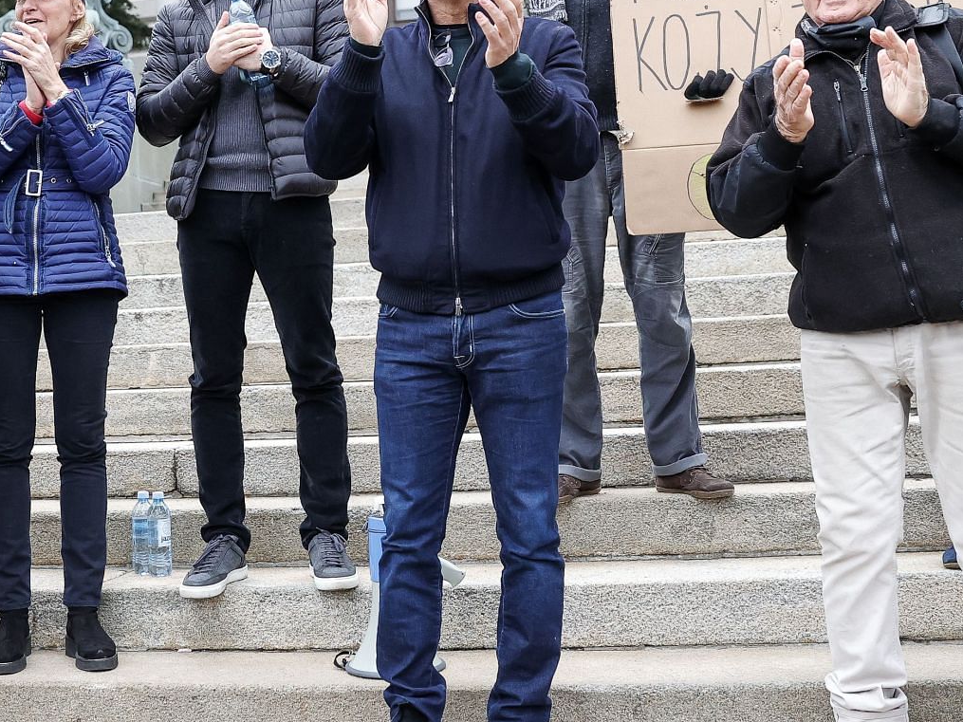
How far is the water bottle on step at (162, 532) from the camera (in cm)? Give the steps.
Endpoints: (161, 492), (159, 576)
Physical size ~ 30.4 cm
Size in the image = sqrt((161 - 159)**2 + (576 - 492)**2) = 84 px
Focal length ~ 1320 px
Depth = focal length * physical size / size in the image = 1320 * 30.4 / 84 = 477.7 cm
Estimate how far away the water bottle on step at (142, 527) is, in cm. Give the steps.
Endpoints: (143, 490), (143, 574)
Physical size ~ 30.4 cm
Size in the image = 574 - 490 = 84 px
Depth = focal length * physical size / size in the image = 1320 * 30.4 / 84 = 477.7 cm
